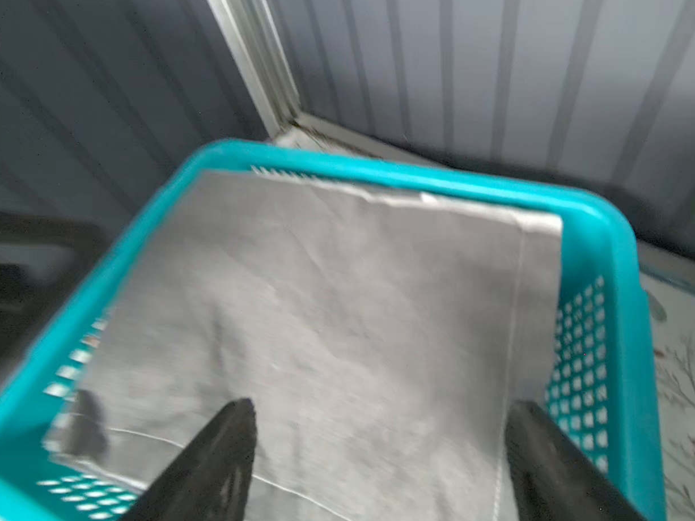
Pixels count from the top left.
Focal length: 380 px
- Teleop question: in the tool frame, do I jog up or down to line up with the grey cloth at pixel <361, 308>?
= down
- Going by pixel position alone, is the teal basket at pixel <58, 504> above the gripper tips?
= No.
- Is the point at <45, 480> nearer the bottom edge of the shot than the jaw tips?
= Yes.
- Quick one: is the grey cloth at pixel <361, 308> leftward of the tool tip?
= Yes.
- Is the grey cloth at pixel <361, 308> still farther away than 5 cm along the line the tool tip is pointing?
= Yes.
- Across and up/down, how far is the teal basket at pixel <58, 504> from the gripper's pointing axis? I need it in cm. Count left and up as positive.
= (17.3, -13.1)
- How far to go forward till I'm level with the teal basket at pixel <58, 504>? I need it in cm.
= 4.9
